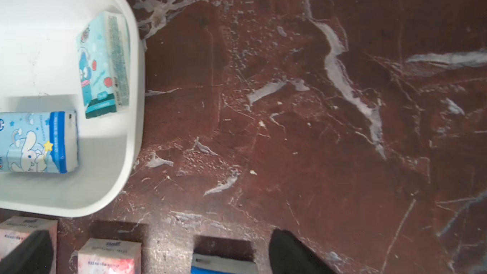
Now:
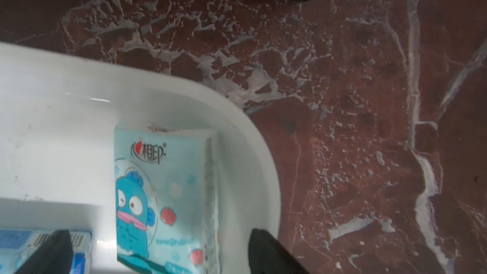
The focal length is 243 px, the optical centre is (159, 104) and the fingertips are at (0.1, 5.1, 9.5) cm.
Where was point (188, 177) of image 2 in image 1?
[98, 36]
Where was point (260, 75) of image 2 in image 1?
out of view
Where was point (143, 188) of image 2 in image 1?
[86, 58]
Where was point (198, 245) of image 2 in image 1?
[108, 74]
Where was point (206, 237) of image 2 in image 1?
[115, 73]
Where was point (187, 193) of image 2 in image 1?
[98, 45]
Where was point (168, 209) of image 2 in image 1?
[93, 60]
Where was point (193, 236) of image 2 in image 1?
[104, 69]
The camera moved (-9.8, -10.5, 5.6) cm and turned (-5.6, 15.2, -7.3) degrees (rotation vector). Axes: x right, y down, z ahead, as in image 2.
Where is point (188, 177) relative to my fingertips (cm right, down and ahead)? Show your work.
Same point in image 1: (98, 36)
Lens distortion: small
With the camera's turn undone = (98, 36) rotated by (5.6, -15.2, 7.3) degrees = (32, -12)
Shift in y = -12 − 177 = -189 px
Pixels from centre = -12 − 104 = -116 px
Depth = (focal length × move down − pixels from centre × move ahead) / shift = (243 × (-10.5) − (-116) × 5.6) / (-189) = (-2551.5 − (-649.6)) / (-189) = -1901.9 / (-189) = 10.1 cm
Right of the camera = (x − centre x) × depth / focal length = (188 − 159) × 10.1 / 243 = 1.2 cm
Down from the camera = (y − centre y) × depth / focal length = (177 − 104) × 10.1 / 243 = 3.0 cm
Offset = (right, down, depth) − fingertips = (1.2, 3.0, 10.1) − (0.1, 5.1, 9.5) = (1.1, -2.1, 0.6) cm
Between the fingers? no
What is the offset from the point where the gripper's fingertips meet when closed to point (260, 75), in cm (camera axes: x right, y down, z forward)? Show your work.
Same point in image 1: out of view, so can't triangulate
Depth by eye ≈ 16.0 cm
Right of the camera ≈ 6.7 cm
Down from the camera ≈ -1.7 cm
Offset = (right, down, depth) − fingertips = (6.7, -1.7, 16.0) − (0.1, 5.1, 9.5) = (6.6, -6.8, 6.5) cm
Between the fingers? no
